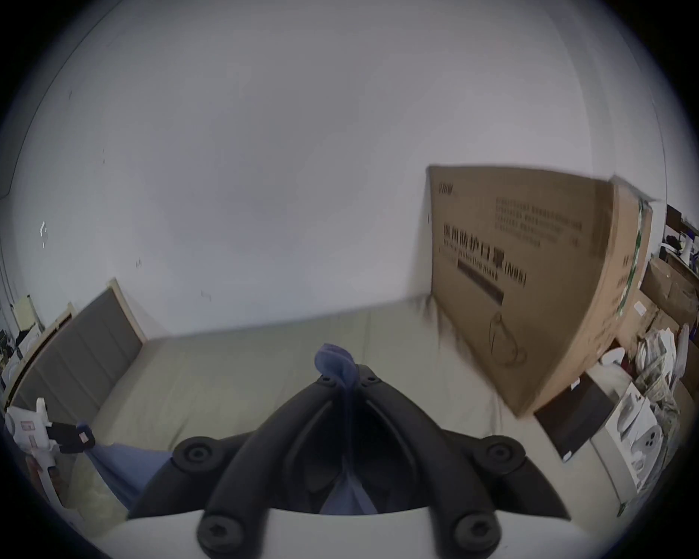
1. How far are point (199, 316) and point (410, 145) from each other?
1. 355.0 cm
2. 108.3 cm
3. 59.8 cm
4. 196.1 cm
2.
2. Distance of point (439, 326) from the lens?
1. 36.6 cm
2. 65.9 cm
2.
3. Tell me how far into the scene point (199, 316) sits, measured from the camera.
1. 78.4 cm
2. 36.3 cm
1.
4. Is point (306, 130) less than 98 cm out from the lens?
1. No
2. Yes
2.
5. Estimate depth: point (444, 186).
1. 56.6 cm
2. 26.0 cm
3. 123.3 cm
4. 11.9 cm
1.
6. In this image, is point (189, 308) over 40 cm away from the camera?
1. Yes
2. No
1.
